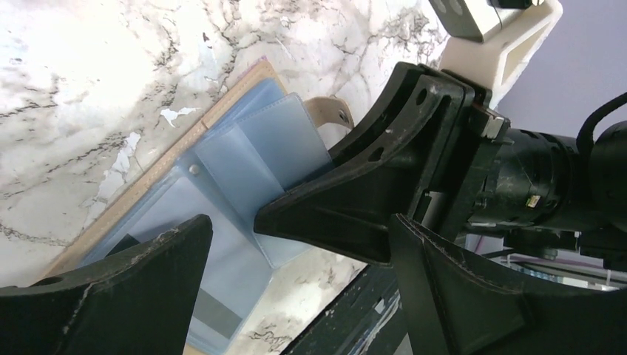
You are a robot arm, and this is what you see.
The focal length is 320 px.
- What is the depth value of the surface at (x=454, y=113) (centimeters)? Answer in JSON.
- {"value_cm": 13.8}
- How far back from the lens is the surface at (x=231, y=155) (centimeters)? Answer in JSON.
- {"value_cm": 16.4}
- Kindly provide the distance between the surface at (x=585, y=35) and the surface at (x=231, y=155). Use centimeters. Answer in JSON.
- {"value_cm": 64.5}
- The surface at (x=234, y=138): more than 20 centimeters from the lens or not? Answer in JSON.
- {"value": false}
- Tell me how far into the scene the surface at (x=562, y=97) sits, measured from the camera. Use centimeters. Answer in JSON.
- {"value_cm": 57.3}
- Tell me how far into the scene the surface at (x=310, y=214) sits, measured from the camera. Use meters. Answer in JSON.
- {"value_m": 0.168}
